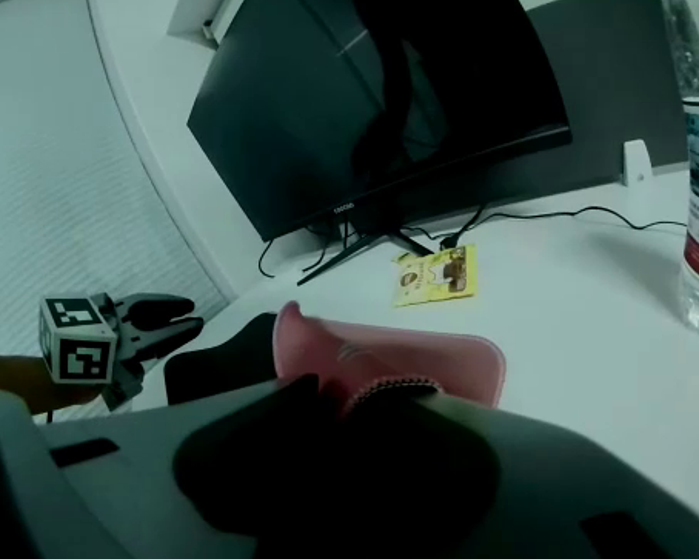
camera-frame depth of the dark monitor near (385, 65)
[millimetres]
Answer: About 196 millimetres from the camera.
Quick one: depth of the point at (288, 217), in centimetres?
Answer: About 47.0 centimetres.
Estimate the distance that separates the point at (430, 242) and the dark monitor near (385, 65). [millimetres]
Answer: Looks like 258 millimetres.
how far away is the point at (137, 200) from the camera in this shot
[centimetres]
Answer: About 48.8 centimetres.
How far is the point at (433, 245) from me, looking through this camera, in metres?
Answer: Estimated at 0.346 metres.
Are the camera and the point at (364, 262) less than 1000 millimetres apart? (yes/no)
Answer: Yes
